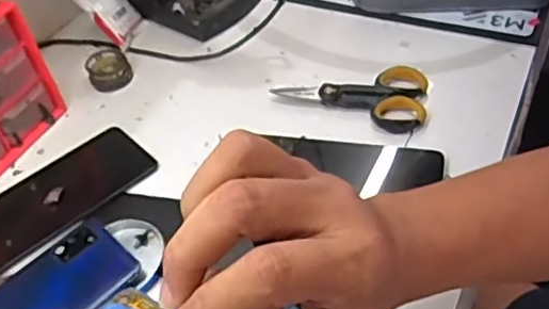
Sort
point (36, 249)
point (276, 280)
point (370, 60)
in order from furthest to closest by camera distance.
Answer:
point (370, 60)
point (36, 249)
point (276, 280)

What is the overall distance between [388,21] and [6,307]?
0.42 meters

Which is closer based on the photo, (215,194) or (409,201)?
(215,194)

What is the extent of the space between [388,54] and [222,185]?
40.0cm

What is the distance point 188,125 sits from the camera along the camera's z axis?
0.58 metres

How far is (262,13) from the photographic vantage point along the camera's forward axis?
27.08 inches

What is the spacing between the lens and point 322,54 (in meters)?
0.63

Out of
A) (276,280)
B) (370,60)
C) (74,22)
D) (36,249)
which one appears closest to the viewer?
(276,280)

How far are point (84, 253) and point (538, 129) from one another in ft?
2.46

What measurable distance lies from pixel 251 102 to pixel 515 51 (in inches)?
10.23

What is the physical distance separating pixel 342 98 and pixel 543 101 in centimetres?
54.7

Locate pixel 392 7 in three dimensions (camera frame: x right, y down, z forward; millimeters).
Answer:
(125, -155, 655)

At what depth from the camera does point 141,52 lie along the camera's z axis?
2.188 feet

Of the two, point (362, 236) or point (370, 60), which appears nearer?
point (362, 236)

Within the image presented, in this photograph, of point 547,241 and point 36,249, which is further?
point 36,249

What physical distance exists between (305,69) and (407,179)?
0.16m

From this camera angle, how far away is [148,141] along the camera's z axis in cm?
57.5

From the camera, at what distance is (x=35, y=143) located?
23.38 inches

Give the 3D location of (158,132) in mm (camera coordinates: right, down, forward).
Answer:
(-99, -21, 580)

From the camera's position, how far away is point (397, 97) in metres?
0.55

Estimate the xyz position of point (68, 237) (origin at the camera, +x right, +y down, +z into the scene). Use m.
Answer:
(-0.145, 0.057, 0.495)

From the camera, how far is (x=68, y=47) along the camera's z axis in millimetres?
689

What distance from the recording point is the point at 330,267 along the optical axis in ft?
0.82
